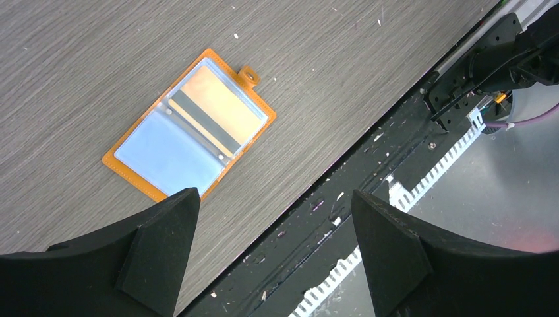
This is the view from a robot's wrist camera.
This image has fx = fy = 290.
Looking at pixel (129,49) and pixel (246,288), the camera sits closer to pixel (129,49).
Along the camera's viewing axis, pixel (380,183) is 38.8cm out.
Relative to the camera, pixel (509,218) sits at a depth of 48.1cm.
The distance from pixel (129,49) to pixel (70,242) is 25.4cm.
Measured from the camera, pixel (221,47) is 30.5cm away.
